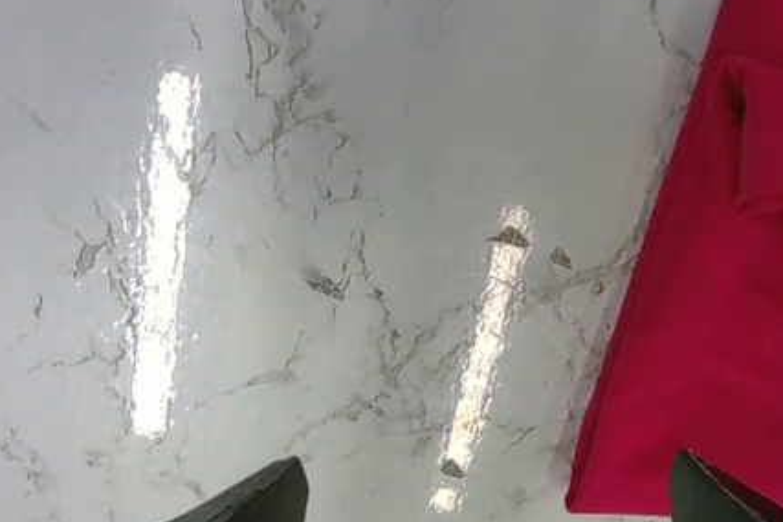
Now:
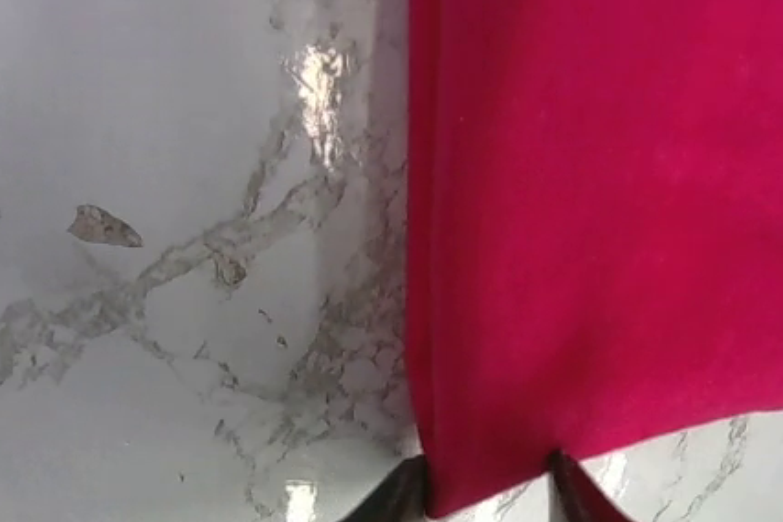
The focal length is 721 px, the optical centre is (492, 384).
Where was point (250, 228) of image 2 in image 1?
[611, 270]
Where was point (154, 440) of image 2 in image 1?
[542, 359]
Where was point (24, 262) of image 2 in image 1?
[530, 266]
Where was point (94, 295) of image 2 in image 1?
[546, 285]
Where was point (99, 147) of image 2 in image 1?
[571, 227]
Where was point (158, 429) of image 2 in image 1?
[545, 354]
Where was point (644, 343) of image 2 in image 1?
out of view
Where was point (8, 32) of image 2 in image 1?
[560, 183]
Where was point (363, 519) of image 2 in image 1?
on the gripper
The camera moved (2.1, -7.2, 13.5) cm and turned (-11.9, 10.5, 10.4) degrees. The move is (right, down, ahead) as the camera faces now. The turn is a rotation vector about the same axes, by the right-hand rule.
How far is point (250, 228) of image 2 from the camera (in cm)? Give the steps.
Same point in image 1: (611, 270)
Lens distortion: small
With the camera's turn undone = (611, 270) rotated by (11.9, -10.5, -10.4) degrees = (443, 103)
Parallax in x = 443 - 250 = 193 px
Pixels from centre = 443 - 492 = -49 px
Depth = (focal length × move right - pixels from centre × move ahead) / parallax = (721 × 2.1 - (-49) × 13.5) / 193 = (1514.1 - (-661.5)) / 193 = 2175.6 / 193 = 11.3 cm
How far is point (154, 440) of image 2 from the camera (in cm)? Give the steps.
Same point in image 1: (542, 359)
Lens distortion: small
With the camera's turn undone = (542, 359) rotated by (11.9, -10.5, -10.4) degrees = (390, 209)
Parallax in x = 390 - 154 = 236 px
Pixels from centre = 390 - 492 = -102 px
Depth = (focal length × move right - pixels from centre × move ahead) / parallax = (721 × 2.1 - (-102) × 13.5) / 236 = (1514.1 - (-1377)) / 236 = 2891.1 / 236 = 12.3 cm
